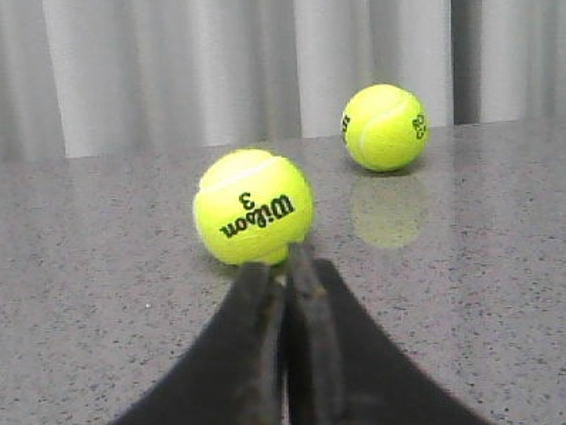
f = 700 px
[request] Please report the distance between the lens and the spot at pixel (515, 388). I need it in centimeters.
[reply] 28.5 centimeters.
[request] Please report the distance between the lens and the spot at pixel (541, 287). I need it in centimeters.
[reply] 35.7 centimeters.
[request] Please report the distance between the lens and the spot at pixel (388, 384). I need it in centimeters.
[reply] 8.1 centimeters.
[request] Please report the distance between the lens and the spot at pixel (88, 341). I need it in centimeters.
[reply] 34.8 centimeters.
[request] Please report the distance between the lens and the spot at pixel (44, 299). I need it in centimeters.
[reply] 39.6 centimeters.
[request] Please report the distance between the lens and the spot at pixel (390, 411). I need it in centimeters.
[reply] 7.5 centimeters.
